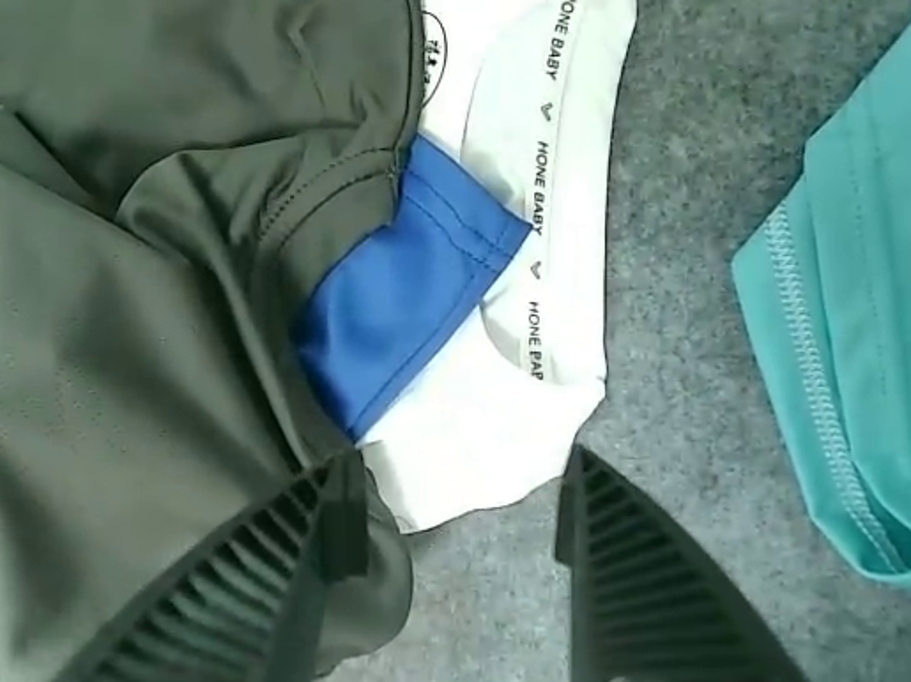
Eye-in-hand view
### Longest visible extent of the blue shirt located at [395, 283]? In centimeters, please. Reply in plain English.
The estimated length of the blue shirt located at [395, 283] is 8.1 cm.

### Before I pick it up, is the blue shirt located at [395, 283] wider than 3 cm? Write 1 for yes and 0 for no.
1

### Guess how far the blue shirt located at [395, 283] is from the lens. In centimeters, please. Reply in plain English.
The blue shirt located at [395, 283] lies at roughly 24.5 cm from the camera.

